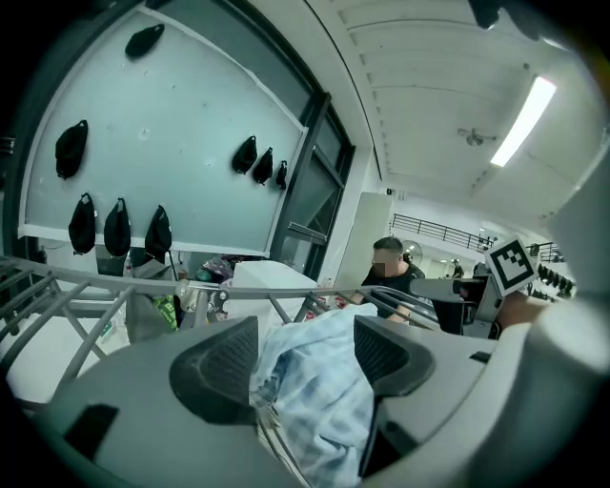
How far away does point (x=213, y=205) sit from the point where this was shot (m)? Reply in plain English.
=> From the viewpoint of this photo, point (x=213, y=205) is 0.776 metres away.
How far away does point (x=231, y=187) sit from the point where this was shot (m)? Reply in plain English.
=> From the viewpoint of this photo, point (x=231, y=187) is 0.828 metres away.
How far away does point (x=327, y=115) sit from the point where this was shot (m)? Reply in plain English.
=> From the viewpoint of this photo, point (x=327, y=115) is 1.369 metres away.
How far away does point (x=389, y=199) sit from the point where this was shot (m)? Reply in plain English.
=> From the viewpoint of this photo, point (x=389, y=199) is 1.594 metres away.
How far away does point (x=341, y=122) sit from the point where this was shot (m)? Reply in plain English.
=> From the viewpoint of this photo, point (x=341, y=122) is 1.482 metres away.
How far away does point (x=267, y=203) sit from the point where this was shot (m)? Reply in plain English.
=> From the viewpoint of this photo, point (x=267, y=203) is 1.096 metres away.
